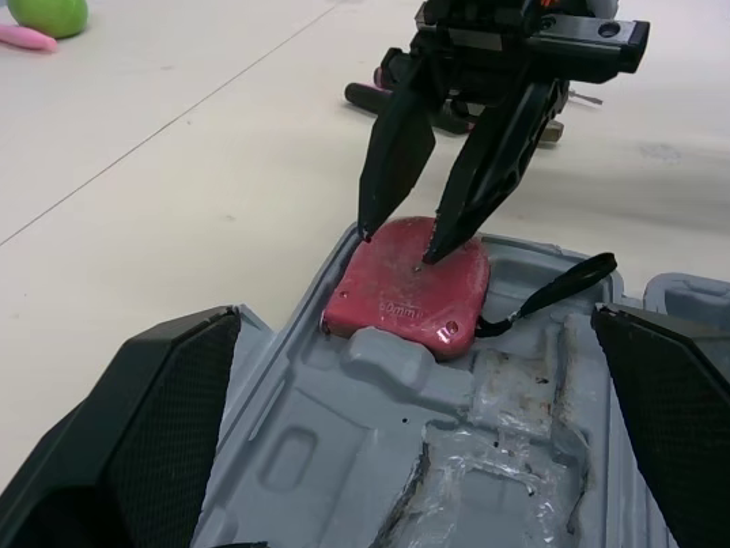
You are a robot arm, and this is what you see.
Query: does the camera sit more than 10 inches from the spot at column 317, row 503
Result: no
Query: Can you estimate how far the spot at column 3, row 31 is from the spot at column 161, row 71? Report lengths in inches.
Result: 8.1
Query: how far the spot at column 441, row 68 from the spot at column 673, row 151
Report lengths in inches.
Result: 8.1
Query: Depth check: is the spot at column 631, row 215 in front of the spot at column 161, row 71 from the camera's point of view?
Result: yes
Query: which one is more distant the spot at column 673, row 151 or the spot at column 316, row 343
Result: spot at column 673, row 151
Query: Quick sanity check: the spot at column 3, row 31 more than 50 inches out from the camera?
Result: no
